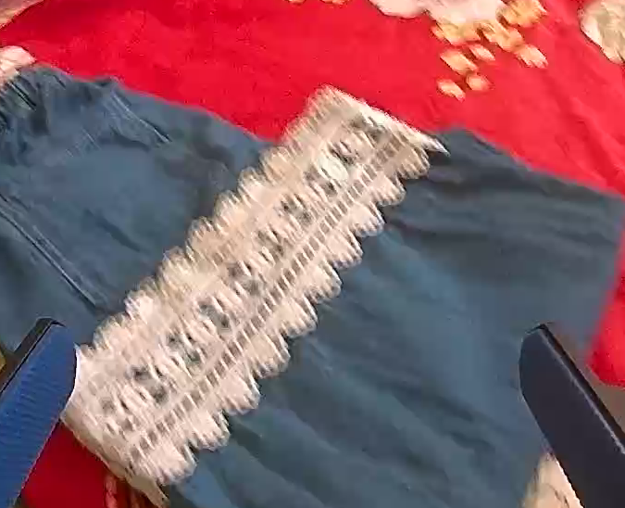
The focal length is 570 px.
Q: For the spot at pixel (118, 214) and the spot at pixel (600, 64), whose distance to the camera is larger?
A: spot at pixel (600, 64)
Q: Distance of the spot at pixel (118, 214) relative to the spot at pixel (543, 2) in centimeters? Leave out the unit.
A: 37.1
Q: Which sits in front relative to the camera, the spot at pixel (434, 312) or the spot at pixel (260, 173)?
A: spot at pixel (434, 312)
